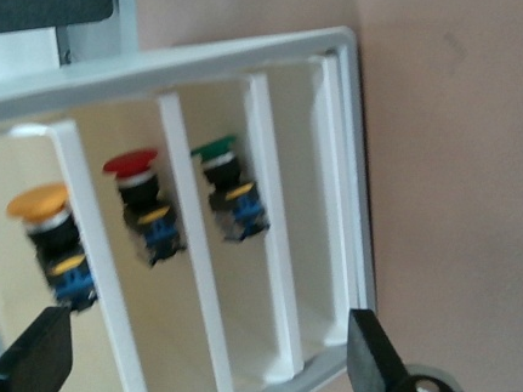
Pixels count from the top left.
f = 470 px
Would a gripper starting at the right edge of the image have more or less risk of hitting the red-capped button near (138, 205) than one at the left edge?
1) more
2) less
-> 2) less
After a 90-degree counterclockwise rotation of the image, is the green-capped button near (227, 189) positioned below or above the red-capped button near (138, 205)?
1) below
2) above
-> 2) above
